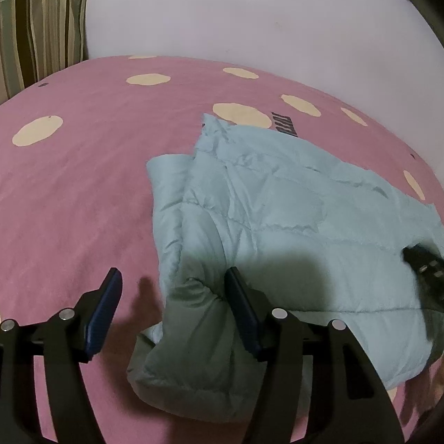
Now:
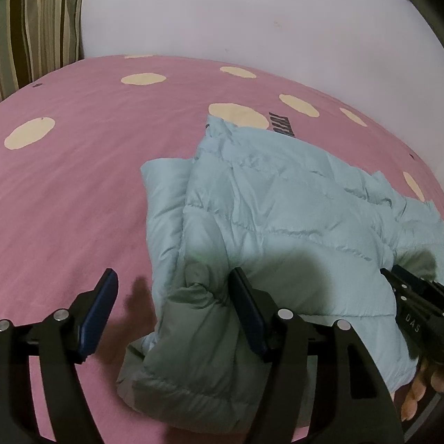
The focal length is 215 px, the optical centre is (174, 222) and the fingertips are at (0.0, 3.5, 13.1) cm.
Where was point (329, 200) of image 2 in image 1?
[324, 197]
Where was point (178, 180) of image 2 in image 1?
[179, 177]
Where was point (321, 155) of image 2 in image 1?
[322, 153]
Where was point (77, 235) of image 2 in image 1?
[86, 225]
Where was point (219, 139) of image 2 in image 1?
[214, 138]
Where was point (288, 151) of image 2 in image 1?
[283, 149]
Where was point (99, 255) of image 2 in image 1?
[107, 244]
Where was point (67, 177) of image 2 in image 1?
[75, 172]
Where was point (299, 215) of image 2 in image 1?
[292, 212]
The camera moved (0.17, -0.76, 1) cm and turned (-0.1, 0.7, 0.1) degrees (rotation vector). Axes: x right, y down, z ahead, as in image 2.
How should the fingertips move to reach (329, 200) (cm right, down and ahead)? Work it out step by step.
Same point in image 1: (324, 197)
Lens distortion: too large to triangulate
Depth ~ 14.9 cm
Right of the camera ~ 13.3 cm
Down from the camera ~ -1.9 cm
Offset = (right, down, depth) - fingertips = (13.3, -1.9, 14.9) - (0.0, 3.5, 13.1) = (13.3, -5.4, 1.8) cm
Between the fingers? no
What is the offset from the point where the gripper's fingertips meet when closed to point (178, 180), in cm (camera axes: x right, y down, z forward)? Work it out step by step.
Same point in image 1: (179, 177)
Lens distortion: small
With the camera's turn undone = (179, 177) rotated by (0.1, -0.7, -0.1) degrees = (176, 177)
Parallax in y = 177 - 180 = -3 px, too small to triangulate
Depth ~ 16.1 cm
Right of the camera = (x - centre x) * depth / focal length = (178 - 174) * 16.1 / 215 = 0.3 cm
Down from the camera = (y - centre y) * depth / focal length = (180 - 222) * 16.1 / 215 = -3.1 cm
Offset = (right, down, depth) - fingertips = (0.3, -3.1, 16.1) - (0.0, 3.5, 13.1) = (0.3, -6.6, 3.0) cm
Between the fingers? no
